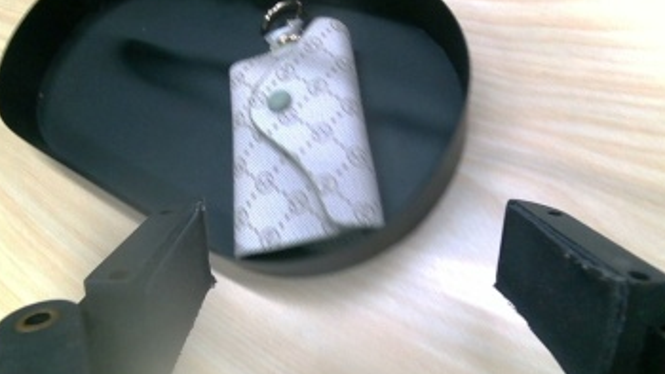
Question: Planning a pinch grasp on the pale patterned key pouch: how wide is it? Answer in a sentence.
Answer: In reality, the pale patterned key pouch is 58 millimetres wide.

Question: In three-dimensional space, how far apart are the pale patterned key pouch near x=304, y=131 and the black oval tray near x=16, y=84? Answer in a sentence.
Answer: The actual distance between the pale patterned key pouch and the black oval tray is close to 220 millimetres.

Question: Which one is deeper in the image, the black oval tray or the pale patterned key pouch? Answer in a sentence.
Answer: Between the pale patterned key pouch and the black oval tray, the one lying at greater depth is the black oval tray.

